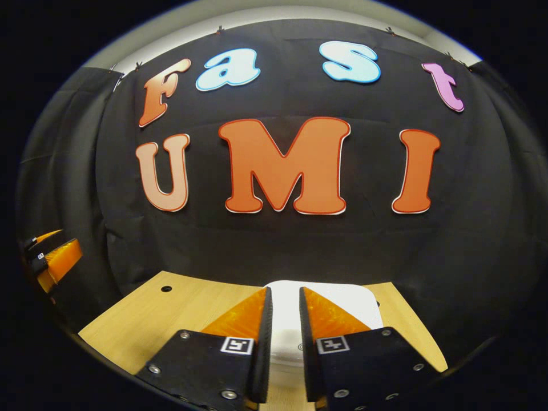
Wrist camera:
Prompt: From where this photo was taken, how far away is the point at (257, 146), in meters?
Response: It's about 0.501 m away.

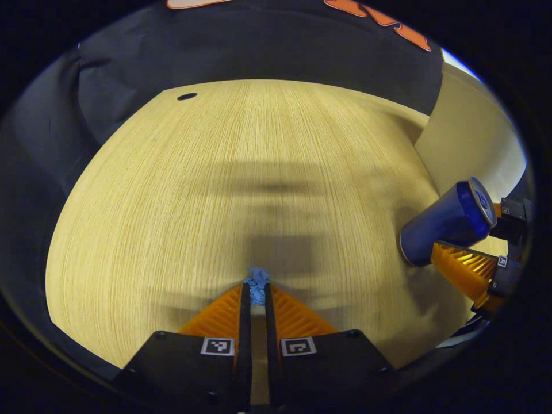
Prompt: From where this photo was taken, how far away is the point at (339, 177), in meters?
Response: It's about 0.220 m away.

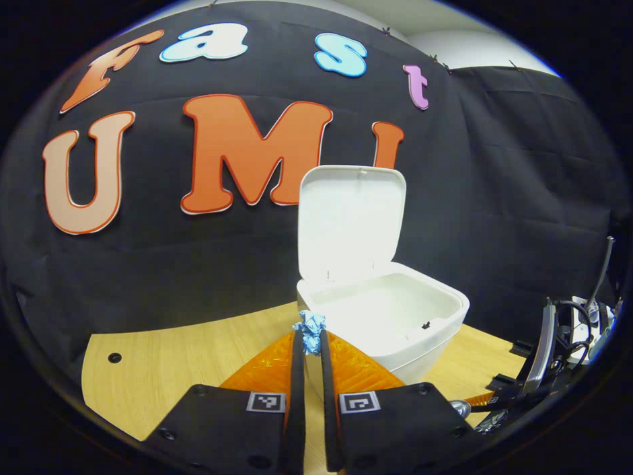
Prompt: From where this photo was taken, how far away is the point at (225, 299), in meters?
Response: It's about 0.523 m away.

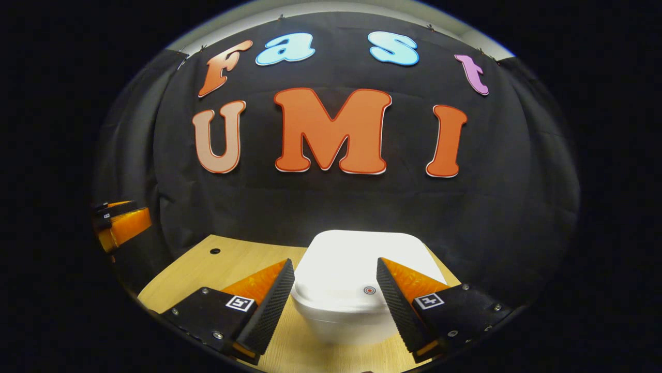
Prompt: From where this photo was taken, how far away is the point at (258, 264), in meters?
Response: It's about 0.586 m away.

